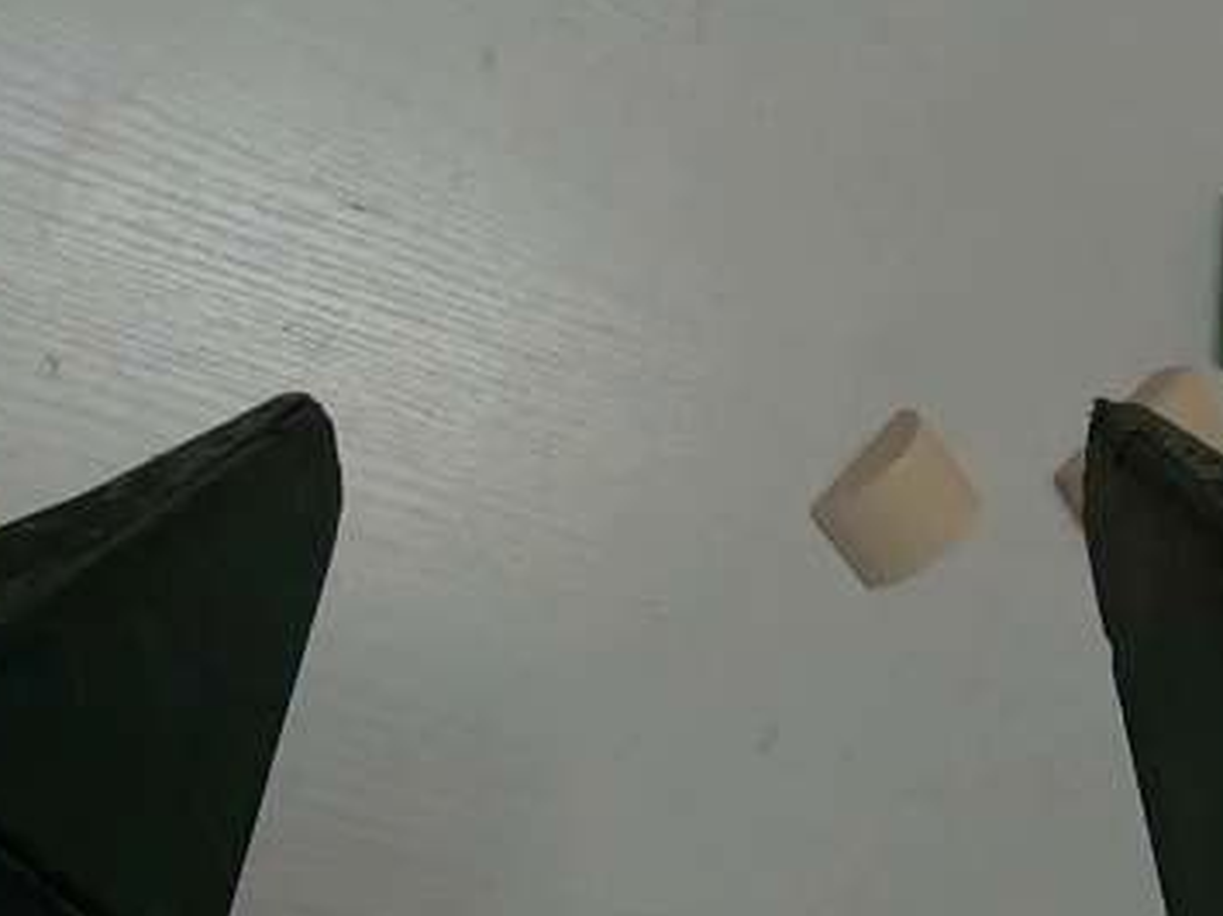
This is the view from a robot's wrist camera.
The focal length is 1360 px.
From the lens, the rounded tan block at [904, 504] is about 36.3cm away.
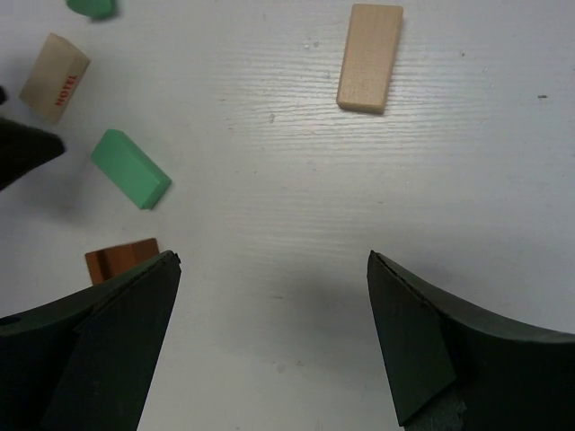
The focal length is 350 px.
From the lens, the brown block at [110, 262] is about 26.6cm away.
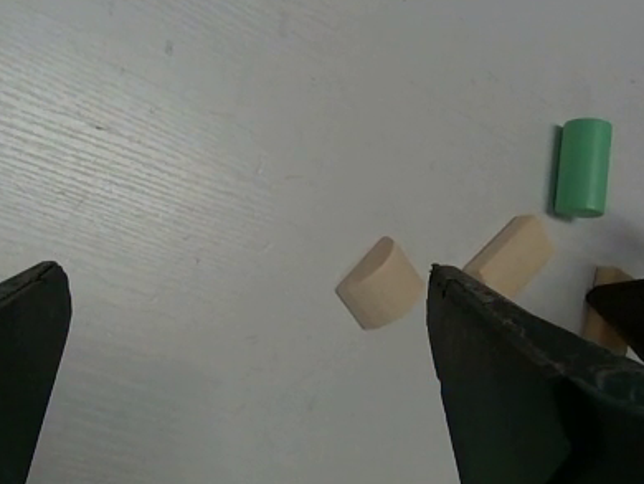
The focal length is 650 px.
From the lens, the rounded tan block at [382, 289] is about 33.1cm away.
